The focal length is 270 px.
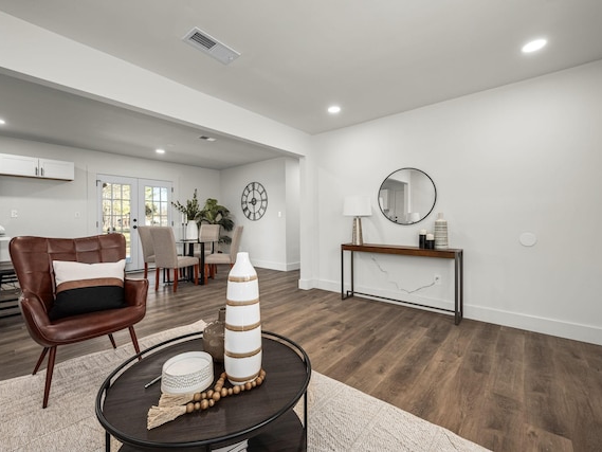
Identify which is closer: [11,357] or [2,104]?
[11,357]

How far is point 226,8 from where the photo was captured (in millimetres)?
1760

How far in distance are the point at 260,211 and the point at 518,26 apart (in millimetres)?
5059

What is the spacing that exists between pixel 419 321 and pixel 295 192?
3594 mm

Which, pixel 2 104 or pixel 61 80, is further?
pixel 2 104

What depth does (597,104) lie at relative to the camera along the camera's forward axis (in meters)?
2.43

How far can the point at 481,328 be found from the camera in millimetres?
2754

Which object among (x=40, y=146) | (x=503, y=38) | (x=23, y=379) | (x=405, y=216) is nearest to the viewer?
(x=23, y=379)

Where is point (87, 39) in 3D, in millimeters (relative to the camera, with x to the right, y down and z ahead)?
(-1620, -1407, 2008)

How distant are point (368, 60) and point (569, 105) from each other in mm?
1888

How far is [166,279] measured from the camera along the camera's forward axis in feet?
15.6

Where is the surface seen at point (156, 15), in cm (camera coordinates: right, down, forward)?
(-98, -141, 179)

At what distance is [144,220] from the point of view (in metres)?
5.79

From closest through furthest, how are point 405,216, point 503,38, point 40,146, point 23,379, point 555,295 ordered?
point 23,379 → point 503,38 → point 555,295 → point 405,216 → point 40,146

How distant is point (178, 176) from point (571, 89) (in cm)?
652

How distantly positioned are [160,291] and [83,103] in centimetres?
262

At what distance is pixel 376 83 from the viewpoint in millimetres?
2745

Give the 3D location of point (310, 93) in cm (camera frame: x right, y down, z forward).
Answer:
(9, -143, 295)

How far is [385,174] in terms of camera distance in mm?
3627

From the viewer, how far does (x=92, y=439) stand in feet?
4.23

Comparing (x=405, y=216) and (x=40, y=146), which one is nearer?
(x=405, y=216)

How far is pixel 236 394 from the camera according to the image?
3.24 ft

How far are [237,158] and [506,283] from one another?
5044mm
